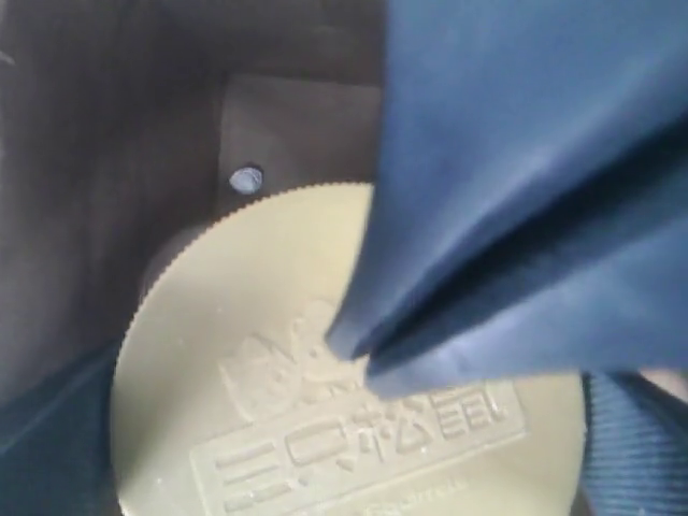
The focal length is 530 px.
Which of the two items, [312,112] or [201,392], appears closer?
[201,392]

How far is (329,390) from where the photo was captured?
0.321 feet

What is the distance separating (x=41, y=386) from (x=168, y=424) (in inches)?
0.90

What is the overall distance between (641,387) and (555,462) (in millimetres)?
21

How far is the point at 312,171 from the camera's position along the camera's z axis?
375 millimetres

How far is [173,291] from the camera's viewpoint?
0.097 meters

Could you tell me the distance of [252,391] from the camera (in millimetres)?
97

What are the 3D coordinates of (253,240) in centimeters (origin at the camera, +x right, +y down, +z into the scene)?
(-1.6, 0.1, 9.7)

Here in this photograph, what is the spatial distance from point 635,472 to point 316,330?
59 millimetres

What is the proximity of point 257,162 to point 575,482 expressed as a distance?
1.026ft

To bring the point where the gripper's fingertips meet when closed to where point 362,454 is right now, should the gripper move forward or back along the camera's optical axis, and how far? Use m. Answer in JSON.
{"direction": "back", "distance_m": 0.022}

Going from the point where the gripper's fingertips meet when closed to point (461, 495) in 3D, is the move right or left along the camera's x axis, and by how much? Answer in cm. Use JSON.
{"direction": "right", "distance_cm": 2.0}

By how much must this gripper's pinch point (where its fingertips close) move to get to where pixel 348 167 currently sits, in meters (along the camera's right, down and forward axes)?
(0.003, -0.080, 0.254)

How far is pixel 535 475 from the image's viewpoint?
0.323ft

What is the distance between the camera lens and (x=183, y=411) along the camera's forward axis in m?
0.097

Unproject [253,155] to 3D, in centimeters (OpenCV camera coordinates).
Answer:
(-6.4, -5.7, 37.8)

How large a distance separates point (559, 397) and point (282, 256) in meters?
0.058

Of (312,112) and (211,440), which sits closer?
(211,440)

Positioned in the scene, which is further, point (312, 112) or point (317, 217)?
point (312, 112)

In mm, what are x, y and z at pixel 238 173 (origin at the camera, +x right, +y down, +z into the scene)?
(-74, -43, 375)

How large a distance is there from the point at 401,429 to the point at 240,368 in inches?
1.25

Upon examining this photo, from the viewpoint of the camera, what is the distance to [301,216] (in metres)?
0.097

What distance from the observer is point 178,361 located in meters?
0.097

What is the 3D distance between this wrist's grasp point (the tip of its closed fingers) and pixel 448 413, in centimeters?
2.8

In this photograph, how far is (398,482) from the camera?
3.83 inches
